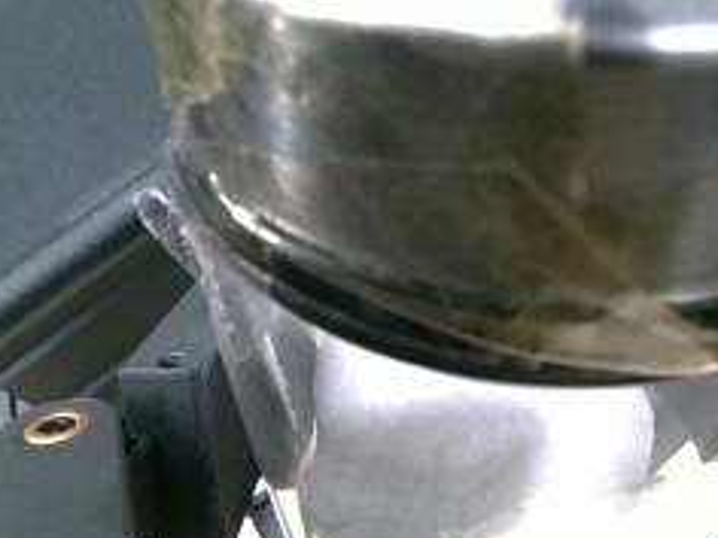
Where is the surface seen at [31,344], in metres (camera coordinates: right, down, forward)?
(-0.115, 0.027, 0.247)

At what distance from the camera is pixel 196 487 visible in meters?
0.08

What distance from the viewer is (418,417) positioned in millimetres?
62

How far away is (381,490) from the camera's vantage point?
0.223 feet

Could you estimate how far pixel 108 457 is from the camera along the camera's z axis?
68mm

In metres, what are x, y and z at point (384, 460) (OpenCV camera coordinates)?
(0.003, 0.019, 0.066)

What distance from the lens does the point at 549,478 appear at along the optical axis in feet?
0.21

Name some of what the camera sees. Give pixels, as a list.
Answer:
- steel lid (570,174)

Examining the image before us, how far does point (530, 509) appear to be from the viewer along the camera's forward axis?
0.07 meters

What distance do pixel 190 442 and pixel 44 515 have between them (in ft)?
0.06

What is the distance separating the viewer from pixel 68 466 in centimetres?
6.7

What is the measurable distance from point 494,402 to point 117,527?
1.38 inches

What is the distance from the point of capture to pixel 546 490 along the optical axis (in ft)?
0.21
